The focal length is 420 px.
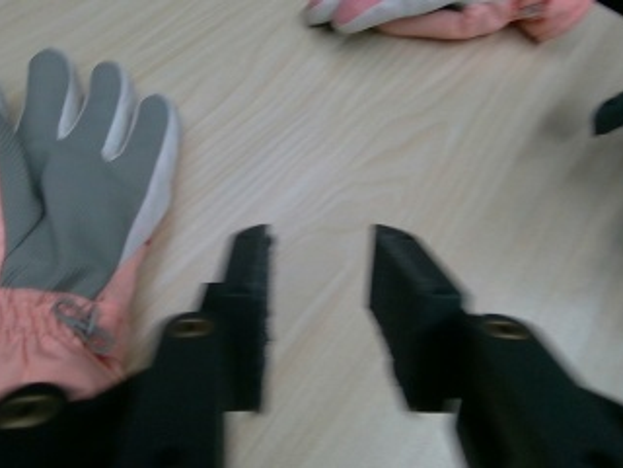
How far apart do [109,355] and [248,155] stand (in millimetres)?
136

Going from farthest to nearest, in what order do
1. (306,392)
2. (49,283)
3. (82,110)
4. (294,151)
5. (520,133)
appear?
(520,133)
(294,151)
(82,110)
(306,392)
(49,283)

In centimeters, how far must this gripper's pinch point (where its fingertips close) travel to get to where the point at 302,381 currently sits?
10.6

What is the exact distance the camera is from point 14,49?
10.01 inches

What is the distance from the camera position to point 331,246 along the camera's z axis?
0.761ft

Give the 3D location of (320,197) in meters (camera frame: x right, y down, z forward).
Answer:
(0.005, -0.021, 0.245)

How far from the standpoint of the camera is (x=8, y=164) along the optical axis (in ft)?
0.56

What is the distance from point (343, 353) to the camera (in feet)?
0.68

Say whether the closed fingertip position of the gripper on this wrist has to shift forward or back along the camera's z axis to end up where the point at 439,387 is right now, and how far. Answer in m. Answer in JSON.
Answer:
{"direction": "back", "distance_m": 0.032}

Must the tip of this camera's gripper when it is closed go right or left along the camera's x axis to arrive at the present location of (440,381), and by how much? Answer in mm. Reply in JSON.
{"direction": "right", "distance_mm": 21}

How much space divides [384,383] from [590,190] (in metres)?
0.19

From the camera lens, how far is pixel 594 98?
12.67 inches

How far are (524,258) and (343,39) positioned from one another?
0.19 m

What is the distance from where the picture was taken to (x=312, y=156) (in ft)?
0.84

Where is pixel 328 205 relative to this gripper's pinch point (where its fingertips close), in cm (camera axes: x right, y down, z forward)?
(0.6, -2.3, 13.1)

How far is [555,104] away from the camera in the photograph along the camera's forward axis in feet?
1.03

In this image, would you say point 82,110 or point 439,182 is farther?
point 439,182

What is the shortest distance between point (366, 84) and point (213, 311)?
0.25 m

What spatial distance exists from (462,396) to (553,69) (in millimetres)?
338

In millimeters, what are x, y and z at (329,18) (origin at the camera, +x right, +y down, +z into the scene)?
(12, -150, 293)

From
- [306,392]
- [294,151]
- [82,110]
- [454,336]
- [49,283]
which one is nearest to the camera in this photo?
[454,336]

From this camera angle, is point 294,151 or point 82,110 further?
point 294,151

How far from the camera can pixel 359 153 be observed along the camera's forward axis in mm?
264

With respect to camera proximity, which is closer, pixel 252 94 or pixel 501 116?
pixel 252 94

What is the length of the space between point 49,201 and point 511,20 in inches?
13.14

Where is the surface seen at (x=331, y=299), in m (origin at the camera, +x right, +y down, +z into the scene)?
(0.010, 0.034, 0.219)

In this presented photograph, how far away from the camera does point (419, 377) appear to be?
0.265ft
